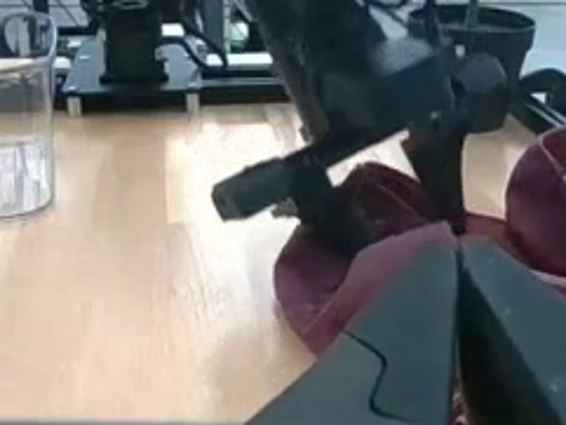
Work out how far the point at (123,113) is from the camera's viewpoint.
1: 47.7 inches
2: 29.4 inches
2
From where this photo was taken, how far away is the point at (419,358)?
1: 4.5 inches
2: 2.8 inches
2
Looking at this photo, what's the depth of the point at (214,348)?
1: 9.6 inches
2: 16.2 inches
2
